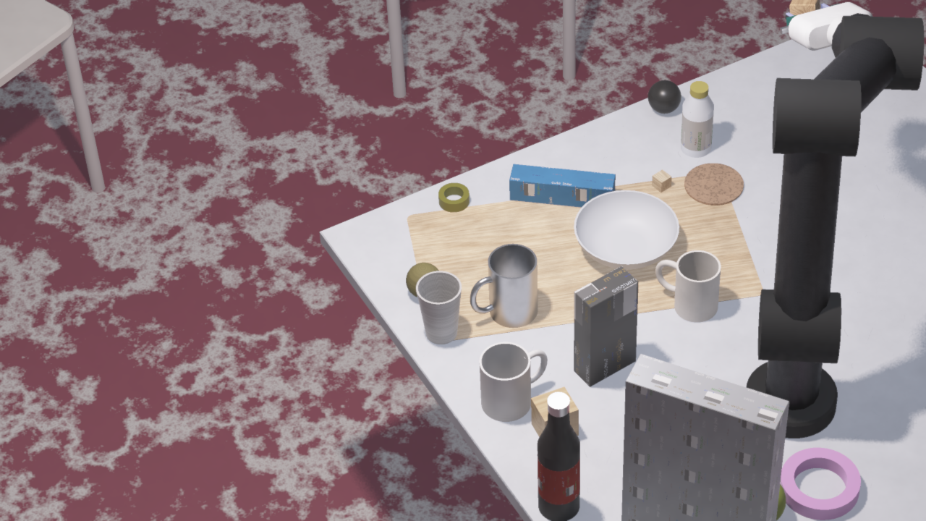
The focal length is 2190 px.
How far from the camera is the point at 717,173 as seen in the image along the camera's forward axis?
3.62 metres

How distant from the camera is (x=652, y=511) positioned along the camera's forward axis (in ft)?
10.07

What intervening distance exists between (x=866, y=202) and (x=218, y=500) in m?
1.34

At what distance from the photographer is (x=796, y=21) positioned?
10.663 ft

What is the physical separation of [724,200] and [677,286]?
0.872 feet

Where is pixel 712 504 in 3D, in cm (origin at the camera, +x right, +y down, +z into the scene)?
(34.1, 33.4, 299.9)

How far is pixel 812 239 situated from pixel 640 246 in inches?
20.30

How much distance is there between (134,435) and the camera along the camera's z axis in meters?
4.21

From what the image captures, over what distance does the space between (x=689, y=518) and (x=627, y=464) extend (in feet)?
0.39

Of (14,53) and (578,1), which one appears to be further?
(578,1)

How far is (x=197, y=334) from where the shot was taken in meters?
4.38

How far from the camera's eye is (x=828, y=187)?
2993mm

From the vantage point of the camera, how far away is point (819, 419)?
3205 millimetres

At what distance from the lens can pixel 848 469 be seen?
3149 millimetres

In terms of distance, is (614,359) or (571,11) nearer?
(614,359)

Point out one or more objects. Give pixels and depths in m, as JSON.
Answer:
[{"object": "mug", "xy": [510, 286], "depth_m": 3.329}]

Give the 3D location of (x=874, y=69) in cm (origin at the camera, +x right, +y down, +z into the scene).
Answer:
(57.2, -26.5, 304.5)

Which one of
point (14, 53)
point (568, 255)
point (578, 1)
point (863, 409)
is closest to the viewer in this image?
point (863, 409)
